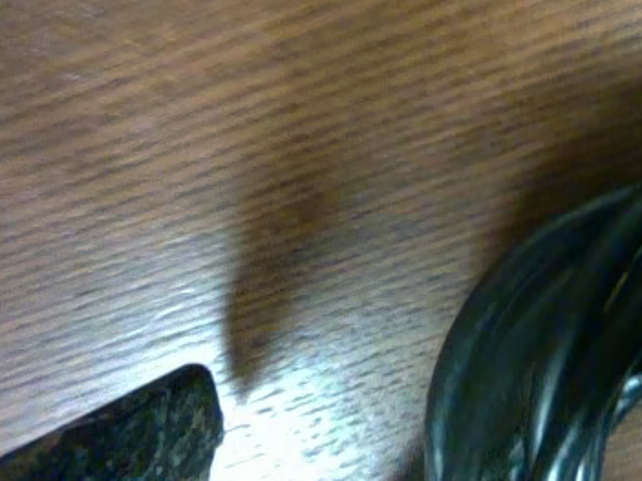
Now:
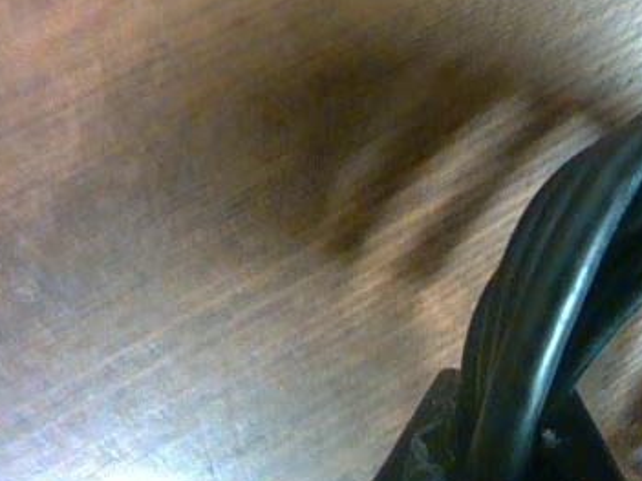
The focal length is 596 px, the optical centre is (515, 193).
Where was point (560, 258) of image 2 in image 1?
moved
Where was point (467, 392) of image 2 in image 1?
on the gripper
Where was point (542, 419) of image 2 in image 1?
on the gripper
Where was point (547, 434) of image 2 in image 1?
on the gripper
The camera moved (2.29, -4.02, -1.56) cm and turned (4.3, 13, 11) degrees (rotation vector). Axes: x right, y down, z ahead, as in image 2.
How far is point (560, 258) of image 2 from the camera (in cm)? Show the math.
Same point in image 1: it moved, so can't triangulate
Estimated depth: about 7.6 cm
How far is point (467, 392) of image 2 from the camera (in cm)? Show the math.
Same point in image 1: it moves with the camera, so can't triangulate
Estimated depth: about 8.4 cm
